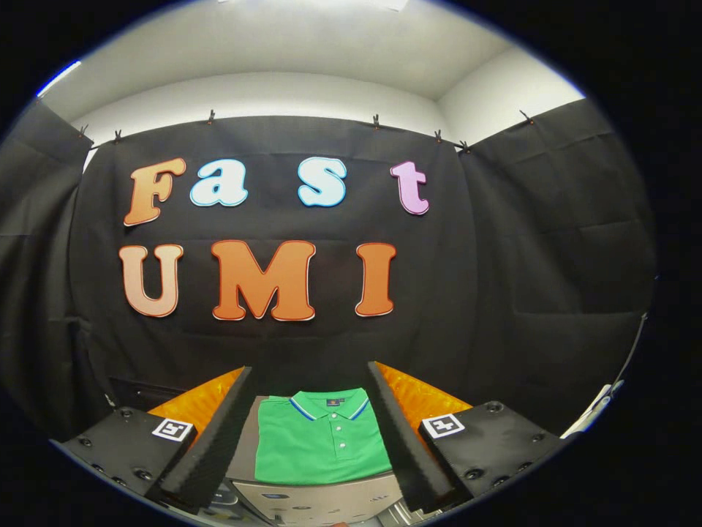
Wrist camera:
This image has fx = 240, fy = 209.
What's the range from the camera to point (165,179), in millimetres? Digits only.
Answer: 686
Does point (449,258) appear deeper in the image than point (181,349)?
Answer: yes
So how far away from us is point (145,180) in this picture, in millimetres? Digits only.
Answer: 648
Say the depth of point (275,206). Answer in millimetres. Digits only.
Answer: 843
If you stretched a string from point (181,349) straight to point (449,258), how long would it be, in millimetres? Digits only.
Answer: 1264
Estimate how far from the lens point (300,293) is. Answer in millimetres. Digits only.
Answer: 851
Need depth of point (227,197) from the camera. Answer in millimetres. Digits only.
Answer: 777
